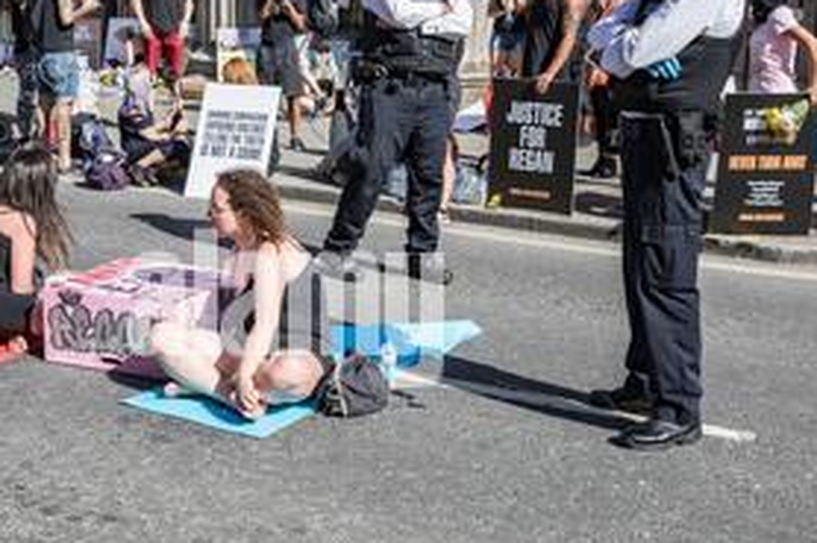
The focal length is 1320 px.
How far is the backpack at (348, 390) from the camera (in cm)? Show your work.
Endpoints: (315, 393), (390, 393)
Actual size: about 30.8 cm
Size in the image = 390 - 315 = 75 px
Depth = focal length * actual size / size in the image = 1320 * 30.8 / 75 = 542.1 cm
